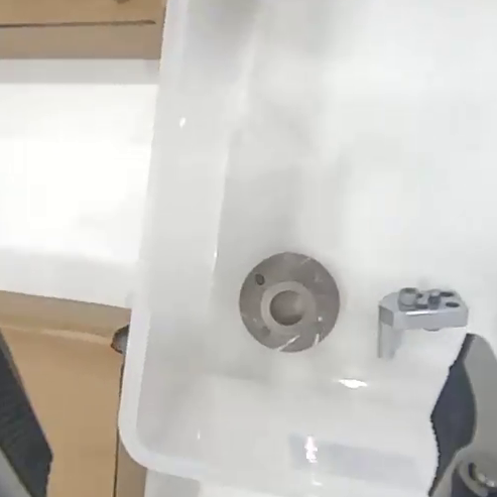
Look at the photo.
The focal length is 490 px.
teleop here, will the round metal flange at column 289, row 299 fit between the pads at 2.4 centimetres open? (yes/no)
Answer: No.
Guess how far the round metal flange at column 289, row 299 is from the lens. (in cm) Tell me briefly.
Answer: The depth is 26.7 centimetres.
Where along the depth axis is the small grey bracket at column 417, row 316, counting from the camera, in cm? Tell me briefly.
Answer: Somewhere near 23.8 centimetres.
